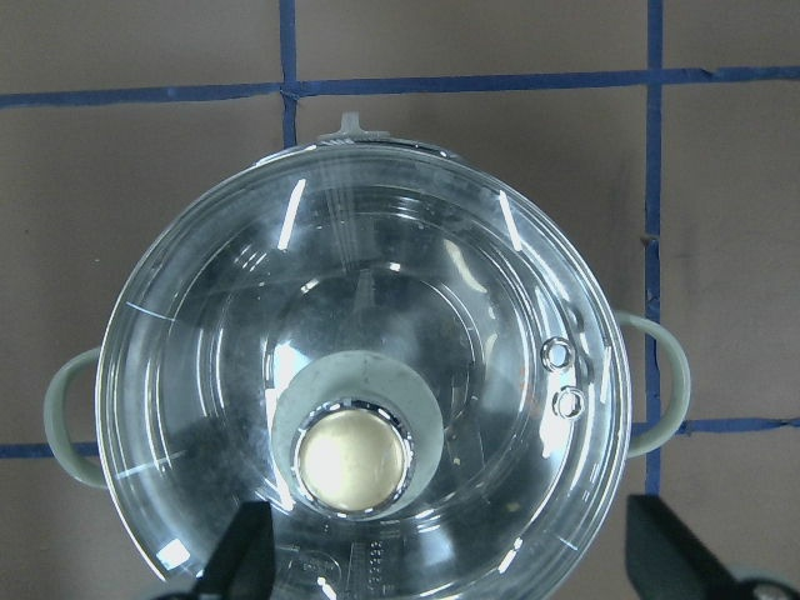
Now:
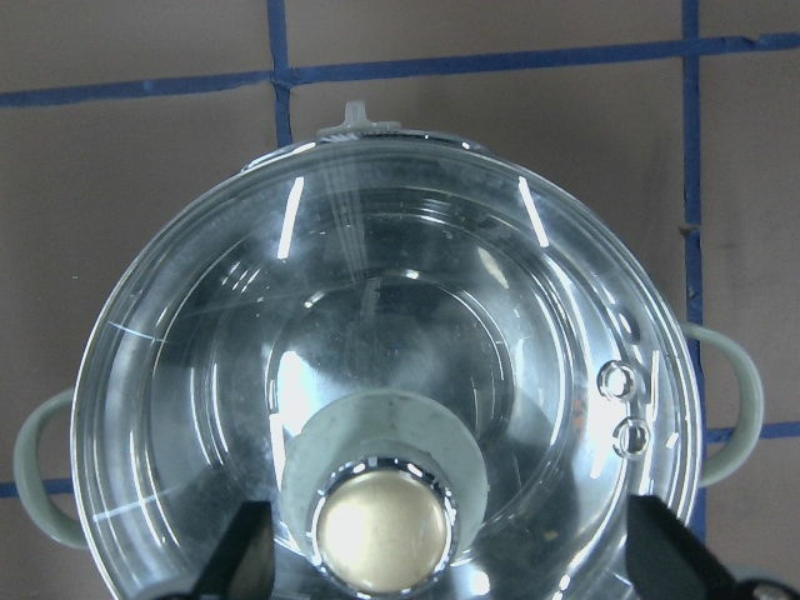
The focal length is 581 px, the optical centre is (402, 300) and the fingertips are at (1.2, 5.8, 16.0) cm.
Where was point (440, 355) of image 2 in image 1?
[419, 340]
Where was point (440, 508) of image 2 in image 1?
[400, 443]
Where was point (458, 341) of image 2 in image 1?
[435, 329]
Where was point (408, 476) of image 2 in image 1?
[376, 416]
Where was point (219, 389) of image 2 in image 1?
[224, 354]
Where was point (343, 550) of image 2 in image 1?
[317, 473]
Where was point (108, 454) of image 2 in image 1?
[125, 403]
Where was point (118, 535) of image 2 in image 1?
[135, 488]
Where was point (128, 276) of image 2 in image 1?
[151, 251]
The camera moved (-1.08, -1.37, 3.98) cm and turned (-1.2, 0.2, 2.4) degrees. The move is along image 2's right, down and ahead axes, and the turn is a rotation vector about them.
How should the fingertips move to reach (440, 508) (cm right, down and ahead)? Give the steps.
Same point in image 1: (400, 443)
Lens distortion: small
Without the rotation = (400, 443) rotated by (1.2, -0.2, -2.4) degrees = (404, 430)
Disparity in y = 430 - 508 = -78 px
Pixels from centre = 430 - 300 = 130 px
Depth = (focal length × move down - pixels from centre × move ahead) / disparity = (581 × (-1.37) - 130 × 3.98) / (-78) = (-795.97 - 517.4) / (-78) = -1313.37 / (-78) = 16.8 cm
Right of the camera = (x - centre x) × depth / focal length = (440 - 402) × 16.8 / 581 = 1.1 cm
Down from the camera = (y - centre y) × depth / focal length = (508 - 300) × 16.8 / 581 = 6.0 cm
From the fingertips = (right, down, depth) - fingertips = (1.1, 6.0, 16.8) - (1.2, 5.8, 16.0) = (-0.1, 0.2, 0.8) cm
Would the fingertips close on that exact spot? maybe
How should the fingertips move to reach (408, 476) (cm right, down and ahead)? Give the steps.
Same point in image 1: (376, 416)
Lens distortion: small
Without the rotation = (376, 416) rotated by (1.2, -0.2, -2.4) degrees = (379, 404)
Disparity in y = 404 - 476 = -72 px
Pixels from centre = 404 - 300 = 104 px
Depth = (focal length × move down - pixels from centre × move ahead) / disparity = (581 × (-1.37) - 104 × 3.98) / (-72) = (-795.97 - 413.92) / (-72) = -1209.89 / (-72) = 16.8 cm
Right of the camera = (x - centre x) × depth / focal length = (408 - 402) × 16.8 / 581 = 0.2 cm
Down from the camera = (y - centre y) × depth / focal length = (476 - 300) × 16.8 / 581 = 5.1 cm
From the fingertips = (right, down, depth) - fingertips = (0.2, 5.1, 16.8) - (1.2, 5.8, 16.0) = (-1.0, -0.7, 0.8) cm
Would the fingertips close on that exact spot? maybe
